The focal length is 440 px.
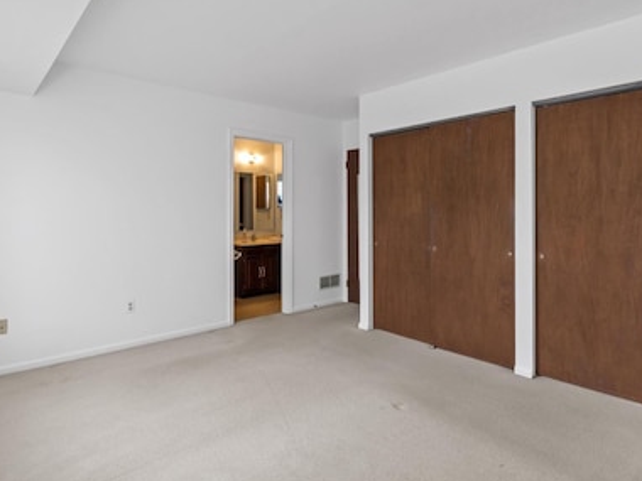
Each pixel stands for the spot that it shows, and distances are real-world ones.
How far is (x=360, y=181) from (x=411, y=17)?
2.18 meters

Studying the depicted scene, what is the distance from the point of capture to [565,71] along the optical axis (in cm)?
305

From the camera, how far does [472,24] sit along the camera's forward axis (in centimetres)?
282

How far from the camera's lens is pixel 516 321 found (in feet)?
11.5

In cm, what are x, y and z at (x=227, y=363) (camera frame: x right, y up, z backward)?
(-77, -100, -381)

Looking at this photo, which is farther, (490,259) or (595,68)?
(490,259)

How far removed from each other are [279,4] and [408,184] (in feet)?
7.40

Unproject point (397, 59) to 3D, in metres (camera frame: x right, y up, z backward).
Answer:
(0.64, 1.50, -3.52)

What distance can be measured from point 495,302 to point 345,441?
1.81 m

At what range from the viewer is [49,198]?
12.5ft

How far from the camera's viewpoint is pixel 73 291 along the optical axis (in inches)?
156

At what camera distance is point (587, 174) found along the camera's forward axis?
3042 millimetres

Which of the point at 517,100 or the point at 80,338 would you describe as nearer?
the point at 517,100

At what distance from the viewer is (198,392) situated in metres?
3.25

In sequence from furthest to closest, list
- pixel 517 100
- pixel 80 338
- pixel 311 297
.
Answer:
pixel 311 297
pixel 80 338
pixel 517 100

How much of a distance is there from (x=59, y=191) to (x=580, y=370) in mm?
4343

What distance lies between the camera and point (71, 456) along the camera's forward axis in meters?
2.48

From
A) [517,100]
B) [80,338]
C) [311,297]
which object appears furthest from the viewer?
[311,297]

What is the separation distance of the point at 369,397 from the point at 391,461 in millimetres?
764

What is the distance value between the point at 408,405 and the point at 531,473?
2.90 feet

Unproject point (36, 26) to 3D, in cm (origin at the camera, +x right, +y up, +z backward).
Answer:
(-149, 114, -230)

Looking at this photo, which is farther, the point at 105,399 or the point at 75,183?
the point at 75,183

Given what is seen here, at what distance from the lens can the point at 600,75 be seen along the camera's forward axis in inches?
113
